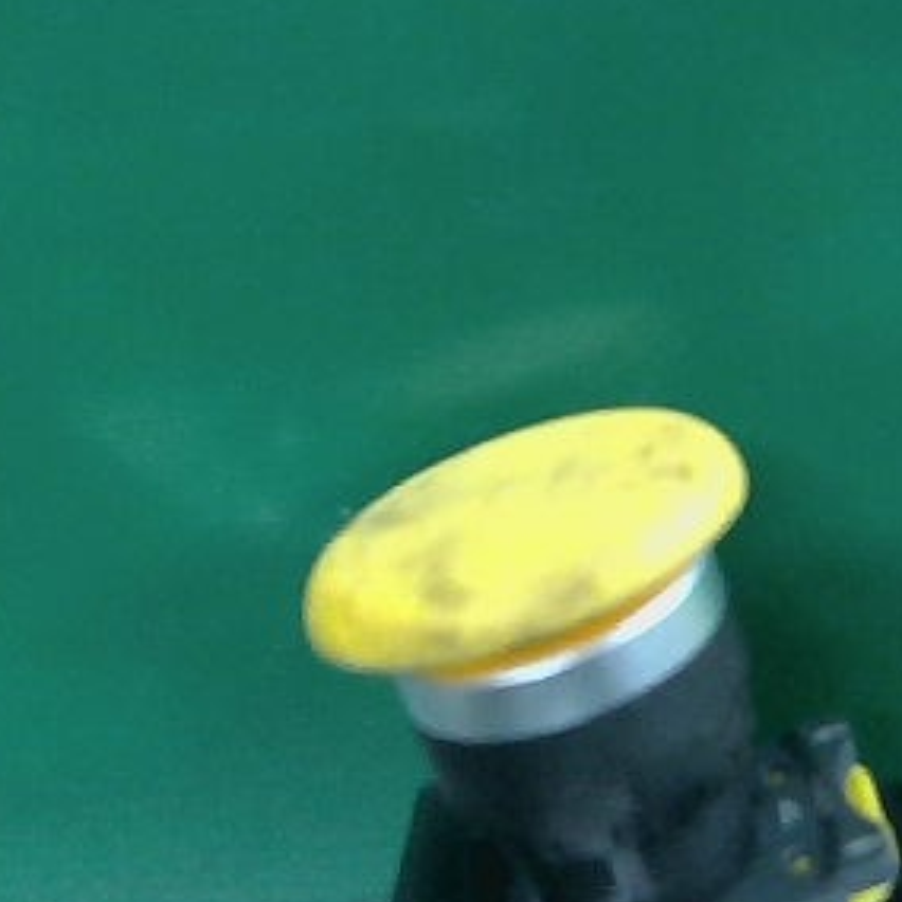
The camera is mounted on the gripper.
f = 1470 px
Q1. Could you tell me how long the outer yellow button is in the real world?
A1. 4.0cm.

